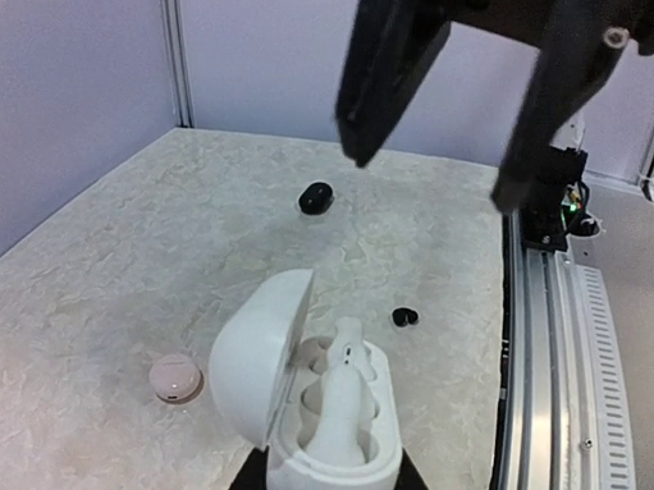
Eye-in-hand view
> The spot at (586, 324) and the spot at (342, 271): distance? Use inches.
Just about 11.9 inches.
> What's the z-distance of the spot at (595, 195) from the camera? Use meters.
Roughly 0.685 meters from the viewpoint.
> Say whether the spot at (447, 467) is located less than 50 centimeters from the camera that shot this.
Yes
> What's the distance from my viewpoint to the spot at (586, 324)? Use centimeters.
I'd estimate 44.2 centimeters.
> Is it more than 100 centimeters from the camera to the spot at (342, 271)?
No
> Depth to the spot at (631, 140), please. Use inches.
Around 26.9 inches.
